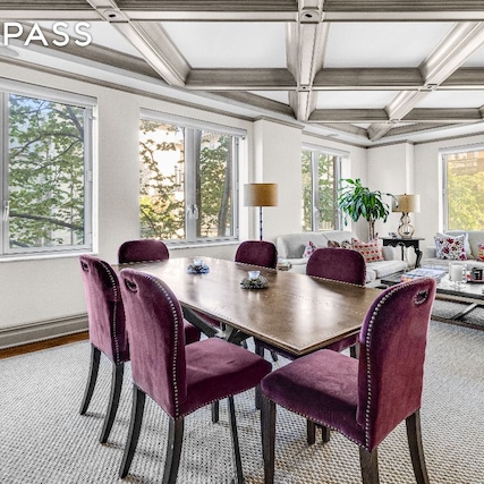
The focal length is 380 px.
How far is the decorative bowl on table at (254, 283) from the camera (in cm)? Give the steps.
Endpoints: (240, 284), (267, 282)
Physical size ≈ 15.8 cm
Size in the image = √((267 - 240)² + (284 - 282)²) = 27 px
Distance = focal length × physical size / size in the image = 380 × 15.8 / 27 = 222.4 cm
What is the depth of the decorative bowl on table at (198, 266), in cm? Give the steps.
Endpoints: (187, 269), (209, 269)
Physical size ≈ 16.2 cm
Size in the image = 209 - 187 = 22 px
Distance = focal length × physical size / size in the image = 380 × 16.2 / 22 = 279.8 cm
